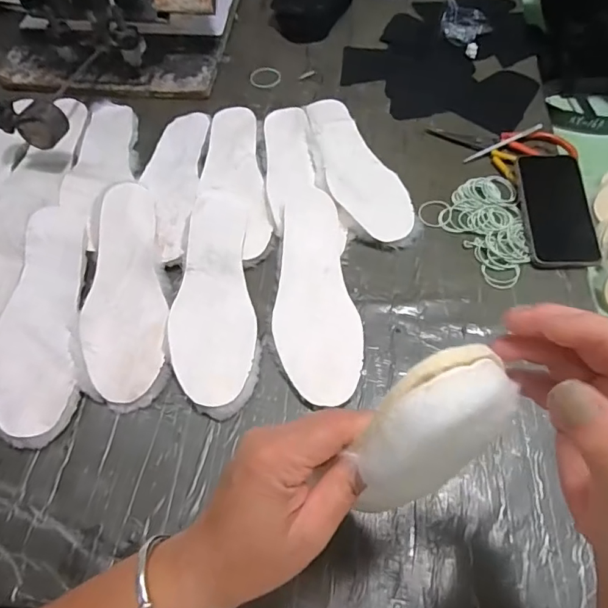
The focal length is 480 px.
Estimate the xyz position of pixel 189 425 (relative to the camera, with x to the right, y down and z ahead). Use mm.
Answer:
(-113, 120, 478)

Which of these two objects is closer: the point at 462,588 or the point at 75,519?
the point at 462,588

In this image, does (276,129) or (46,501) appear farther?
(276,129)

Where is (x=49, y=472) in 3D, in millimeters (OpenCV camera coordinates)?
(-239, 159, 460)

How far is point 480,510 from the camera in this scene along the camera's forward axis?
1.382 ft

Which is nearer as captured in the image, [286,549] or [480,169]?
[286,549]

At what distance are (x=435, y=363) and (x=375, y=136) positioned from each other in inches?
21.09

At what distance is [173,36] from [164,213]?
1.193ft

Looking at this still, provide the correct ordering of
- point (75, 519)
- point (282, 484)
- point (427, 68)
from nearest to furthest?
1. point (282, 484)
2. point (75, 519)
3. point (427, 68)

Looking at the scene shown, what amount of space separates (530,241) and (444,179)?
136 millimetres

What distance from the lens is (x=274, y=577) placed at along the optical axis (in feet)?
0.791

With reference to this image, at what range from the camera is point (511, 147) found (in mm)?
636

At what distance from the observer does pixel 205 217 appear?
0.578 meters

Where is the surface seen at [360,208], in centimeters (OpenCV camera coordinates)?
(6.9, -11.7, 58.4)

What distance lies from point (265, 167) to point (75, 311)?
29.2cm

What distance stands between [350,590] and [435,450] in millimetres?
255

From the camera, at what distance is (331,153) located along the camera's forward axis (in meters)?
0.638

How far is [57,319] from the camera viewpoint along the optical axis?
0.527m

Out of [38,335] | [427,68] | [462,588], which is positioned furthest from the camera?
[427,68]

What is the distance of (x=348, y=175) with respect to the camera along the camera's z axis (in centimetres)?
61.3

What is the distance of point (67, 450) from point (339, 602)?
0.947 ft

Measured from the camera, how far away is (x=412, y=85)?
72.8cm

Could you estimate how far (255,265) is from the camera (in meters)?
0.571
